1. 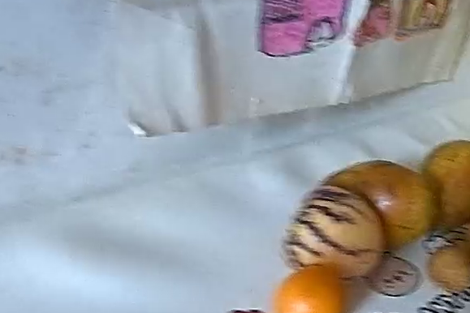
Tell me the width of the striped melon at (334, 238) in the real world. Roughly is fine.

~5 centimeters

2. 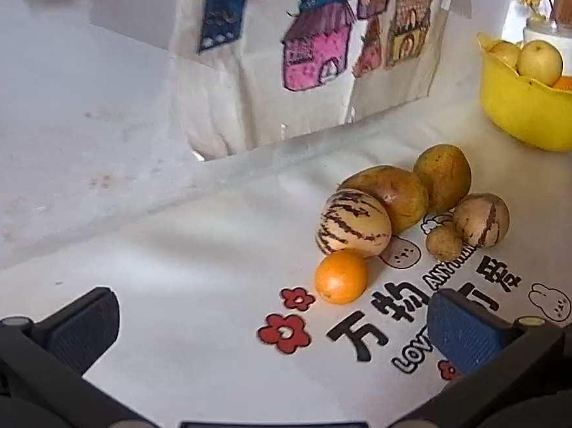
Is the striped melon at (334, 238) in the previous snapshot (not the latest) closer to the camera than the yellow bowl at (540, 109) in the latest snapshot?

yes

